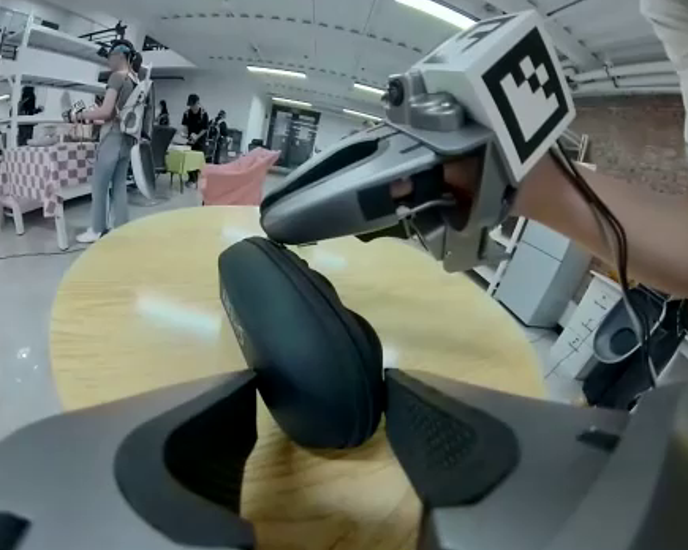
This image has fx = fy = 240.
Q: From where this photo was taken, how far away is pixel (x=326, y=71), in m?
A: 3.982
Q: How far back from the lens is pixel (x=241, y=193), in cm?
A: 201.2
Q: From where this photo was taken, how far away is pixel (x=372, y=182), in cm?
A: 12.1
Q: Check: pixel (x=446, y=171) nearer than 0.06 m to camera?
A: No
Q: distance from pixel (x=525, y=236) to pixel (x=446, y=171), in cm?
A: 259.4
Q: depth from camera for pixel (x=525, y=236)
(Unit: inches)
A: 80.3
